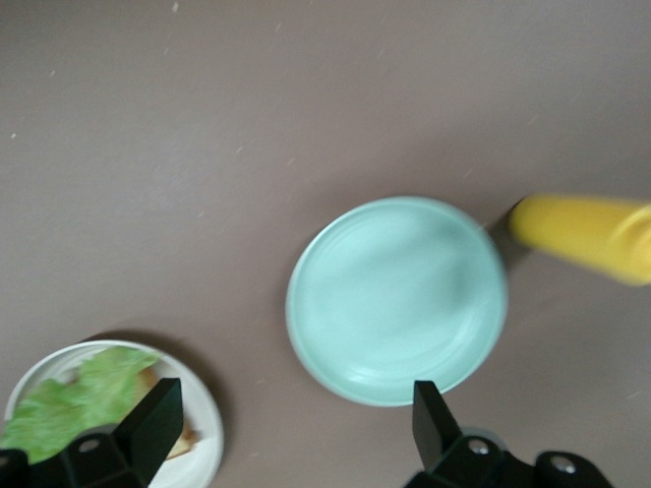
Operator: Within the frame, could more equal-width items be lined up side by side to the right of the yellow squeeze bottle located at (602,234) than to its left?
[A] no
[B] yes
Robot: [A] no
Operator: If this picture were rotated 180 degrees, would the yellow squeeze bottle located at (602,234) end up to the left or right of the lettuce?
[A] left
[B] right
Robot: [A] left
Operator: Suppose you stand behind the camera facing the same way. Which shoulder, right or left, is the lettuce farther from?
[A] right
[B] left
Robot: [A] right
